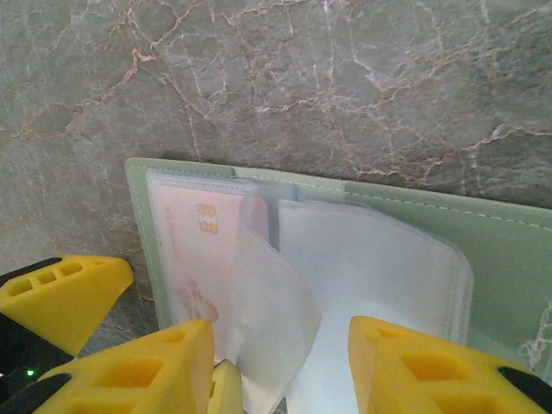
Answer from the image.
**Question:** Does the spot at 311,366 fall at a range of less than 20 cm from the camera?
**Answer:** yes

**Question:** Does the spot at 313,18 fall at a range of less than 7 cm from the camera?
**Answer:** no

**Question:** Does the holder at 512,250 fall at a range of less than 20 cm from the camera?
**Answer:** yes

